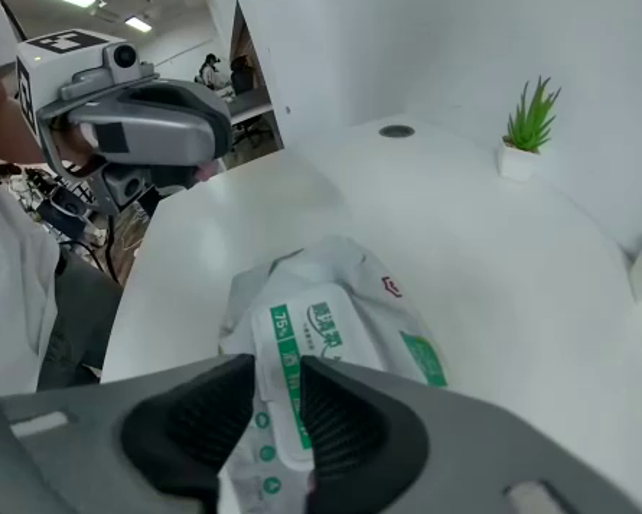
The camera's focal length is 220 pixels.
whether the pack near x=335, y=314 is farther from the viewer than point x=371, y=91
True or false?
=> False
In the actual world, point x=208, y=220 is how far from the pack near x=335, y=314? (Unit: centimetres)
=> 26 cm
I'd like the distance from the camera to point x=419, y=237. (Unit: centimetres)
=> 22 cm
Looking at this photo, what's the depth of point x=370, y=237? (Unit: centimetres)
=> 23 cm
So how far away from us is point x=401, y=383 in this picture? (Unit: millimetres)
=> 82 mm
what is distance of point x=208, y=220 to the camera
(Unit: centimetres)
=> 30 cm
